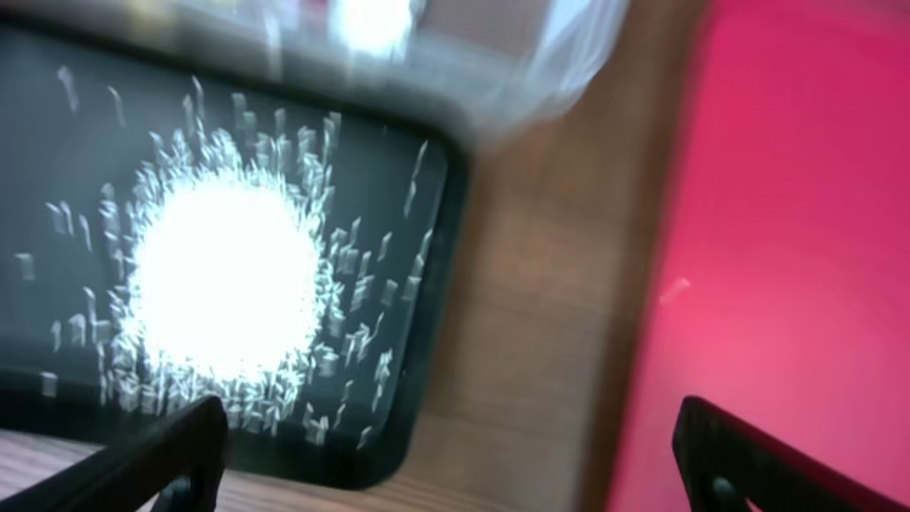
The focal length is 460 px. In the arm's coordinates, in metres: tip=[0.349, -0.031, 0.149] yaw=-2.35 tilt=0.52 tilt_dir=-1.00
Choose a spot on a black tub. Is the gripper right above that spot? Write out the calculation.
Black tub: pixel (435, 286)
Where the gripper would land: (419, 333)
Offset right in the picture: about 0.009 m
Offset up in the picture: about 0.025 m
Picture right, in the arm's axes = (cos(yaw), sin(yaw)) = (cos(-2.35), sin(-2.35)) = (-0.703, -0.711)
Picture up, in the arm's axes = (-sin(yaw), cos(yaw)) = (0.711, -0.703)
Move = offset right * picture right + offset up * picture up = 0.009 * (-0.703, -0.711) + 0.025 * (0.711, -0.703) = (0.011, -0.024) m
New position = tip + move = (0.349, -0.031) + (0.011, -0.024) = (0.360, -0.055) m
Distance to move = sqrt(0.011^2 + (-0.024)^2) = 0.026 m
Lined up (within 0.02 m)? 0.026 >= 0.02, so no
